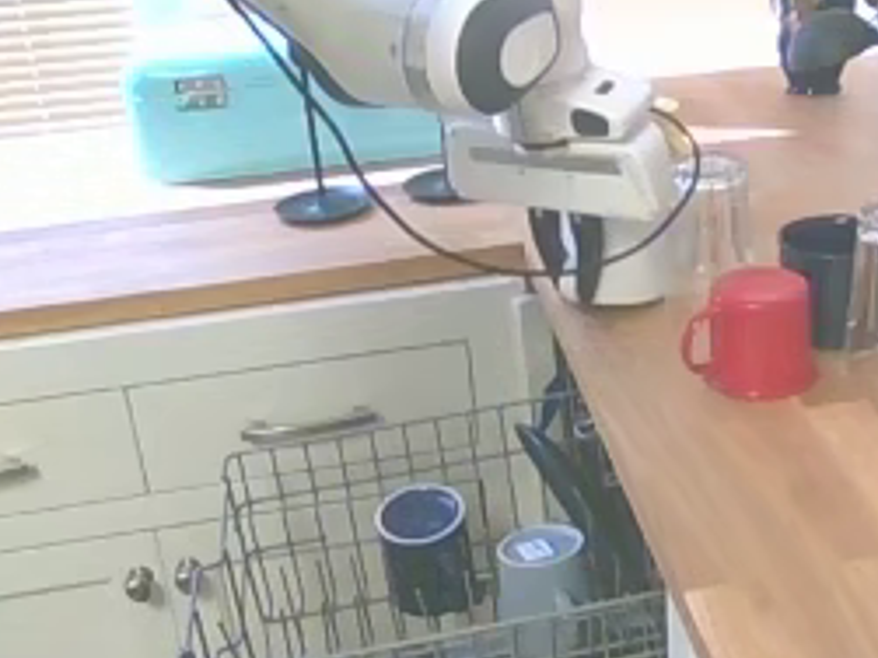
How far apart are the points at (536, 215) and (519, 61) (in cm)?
21.0
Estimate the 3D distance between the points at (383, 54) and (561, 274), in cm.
28.5
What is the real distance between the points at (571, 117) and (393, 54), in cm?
15.3
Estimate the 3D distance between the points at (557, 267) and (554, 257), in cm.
1.1
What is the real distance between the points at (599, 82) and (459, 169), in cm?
15.8
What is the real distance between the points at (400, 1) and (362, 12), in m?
0.032
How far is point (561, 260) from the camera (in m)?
1.173
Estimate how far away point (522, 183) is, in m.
1.134
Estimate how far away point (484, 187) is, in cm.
115.6
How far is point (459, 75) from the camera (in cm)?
94.6
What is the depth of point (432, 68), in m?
0.954
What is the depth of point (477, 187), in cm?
116.0
